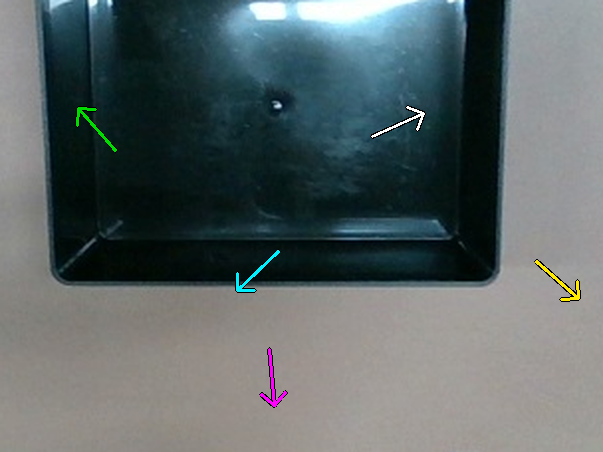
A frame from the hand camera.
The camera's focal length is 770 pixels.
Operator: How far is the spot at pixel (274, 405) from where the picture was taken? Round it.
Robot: 68 cm
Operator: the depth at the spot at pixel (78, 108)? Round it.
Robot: 59 cm
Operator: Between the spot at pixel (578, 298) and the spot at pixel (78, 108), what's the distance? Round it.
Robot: 44 cm
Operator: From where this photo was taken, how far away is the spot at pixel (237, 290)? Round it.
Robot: 65 cm
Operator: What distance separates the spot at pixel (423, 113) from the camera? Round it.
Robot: 62 cm
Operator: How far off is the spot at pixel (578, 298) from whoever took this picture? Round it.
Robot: 65 cm
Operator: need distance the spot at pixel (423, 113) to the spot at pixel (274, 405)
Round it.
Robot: 28 cm
